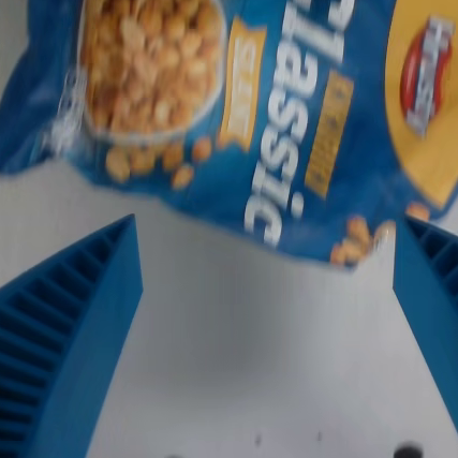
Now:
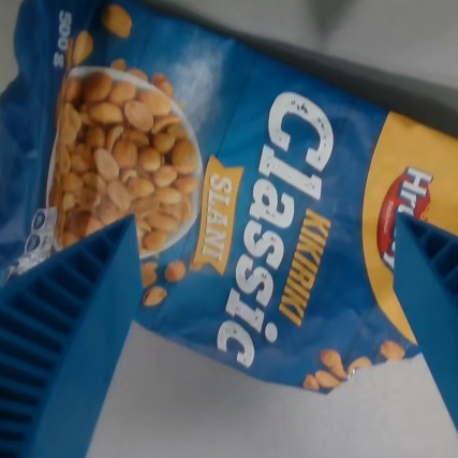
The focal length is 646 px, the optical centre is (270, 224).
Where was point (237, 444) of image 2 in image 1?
[266, 331]
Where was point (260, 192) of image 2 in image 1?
[283, 56]
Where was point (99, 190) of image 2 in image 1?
[125, 63]
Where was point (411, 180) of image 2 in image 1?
[433, 32]
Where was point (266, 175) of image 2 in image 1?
[289, 37]
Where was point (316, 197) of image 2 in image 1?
[339, 58]
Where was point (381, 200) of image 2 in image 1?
[403, 56]
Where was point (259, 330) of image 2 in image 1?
[285, 203]
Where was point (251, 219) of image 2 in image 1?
[275, 86]
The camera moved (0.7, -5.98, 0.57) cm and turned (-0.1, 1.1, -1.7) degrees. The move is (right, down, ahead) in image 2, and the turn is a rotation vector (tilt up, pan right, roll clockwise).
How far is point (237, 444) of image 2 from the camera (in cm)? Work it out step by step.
In image 1: (266, 331)
Lens distortion: small
Without the rotation = (266, 331) rotated by (0.1, -1.1, 1.7) degrees = (250, 330)
Parallax in y = 330 - 444 = -114 px
Pixels from centre = 330 - 224 = 106 px
Depth = (focal length * move down - pixels from centre * move ahead) / parallax = (646 * (-5.98) - 106 * 0.57) / (-114) = (-3863.08 - 60.42) / (-114) = -3923.5 / (-114) = 34.4 cm
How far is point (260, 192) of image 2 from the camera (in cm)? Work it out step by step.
In image 1: (283, 56)
Lens distortion: small
Without the rotation = (283, 56) rotated by (0.1, -1.1, 1.7) degrees = (276, 55)
Parallax in y = 55 - 192 = -137 px
Pixels from centre = 55 - 224 = -169 px
Depth = (focal length * move down - pixels from centre * move ahead) / parallax = (646 * (-5.98) - (-169) * 0.57) / (-137) = (-3863.08 - (-96.33)) / (-137) = -3766.75 / (-137) = 27.5 cm
